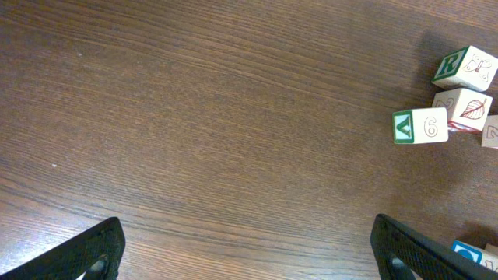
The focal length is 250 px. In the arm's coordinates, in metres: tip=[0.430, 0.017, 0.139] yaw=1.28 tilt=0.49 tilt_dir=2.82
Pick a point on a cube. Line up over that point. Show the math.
Cube: at (420, 127)
Spot straight below the gripper: (245, 181)
Offset right in the picture ~ 0.152 m
Offset up in the picture ~ 0.052 m
Picture right, in the arm's axes = (cos(yaw), sin(yaw)) = (cos(1.28), sin(1.28)) = (0.287, 0.958)
Picture up, in the arm's axes = (-sin(yaw), cos(yaw)) = (-0.958, 0.287)
Move = offset right * picture right + offset up * picture up = 0.152 * (0.287, 0.958) + 0.052 * (-0.958, 0.287) = (-0.006, 0.161) m
Target = tip + move = (0.430, 0.017) + (-0.006, 0.161) = (0.424, 0.178) m
Distance to move = sqrt((-0.006)**2 + 0.161**2) = 0.161 m
Lined up before moving (within 0.02 m)? 0.161 >= 0.02, so no
